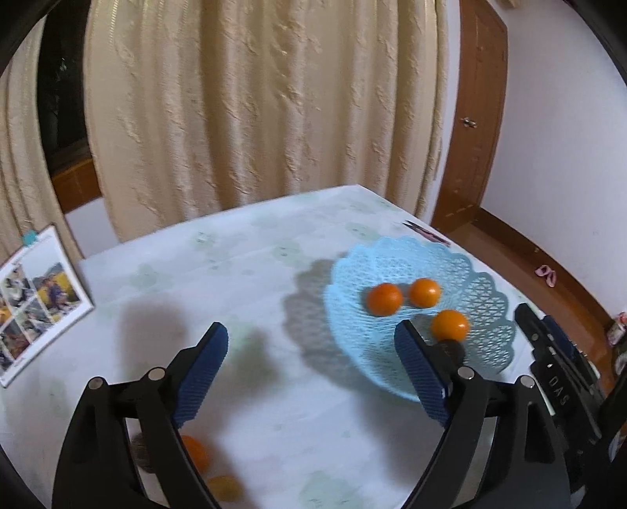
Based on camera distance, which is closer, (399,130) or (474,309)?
(474,309)

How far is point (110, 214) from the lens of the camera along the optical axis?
0.421 meters

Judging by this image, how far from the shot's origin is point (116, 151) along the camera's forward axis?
15.22 inches

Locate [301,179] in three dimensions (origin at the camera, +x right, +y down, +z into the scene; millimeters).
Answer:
(-28, -223, 652)

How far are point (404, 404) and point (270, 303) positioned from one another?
0.186 meters

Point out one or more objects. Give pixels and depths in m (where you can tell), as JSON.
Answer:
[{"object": "photo calendar", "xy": [35, 298]}, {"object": "light blue lattice basket", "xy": [484, 292], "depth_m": 0.239}]

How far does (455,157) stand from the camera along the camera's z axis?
1268mm

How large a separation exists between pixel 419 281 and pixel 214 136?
578 millimetres

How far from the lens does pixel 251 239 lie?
378 millimetres

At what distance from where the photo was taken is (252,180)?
0.684 meters

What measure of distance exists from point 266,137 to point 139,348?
0.590 metres

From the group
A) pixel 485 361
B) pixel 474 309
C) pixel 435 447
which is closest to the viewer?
pixel 435 447

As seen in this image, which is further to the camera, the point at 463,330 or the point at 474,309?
the point at 474,309

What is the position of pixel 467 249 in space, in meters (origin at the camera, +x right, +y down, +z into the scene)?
(1.276, -0.070, 1.672)

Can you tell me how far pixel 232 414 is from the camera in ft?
0.575

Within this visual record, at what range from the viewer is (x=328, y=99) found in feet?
2.074

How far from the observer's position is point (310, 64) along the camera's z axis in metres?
0.536

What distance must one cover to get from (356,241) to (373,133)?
1.800 feet
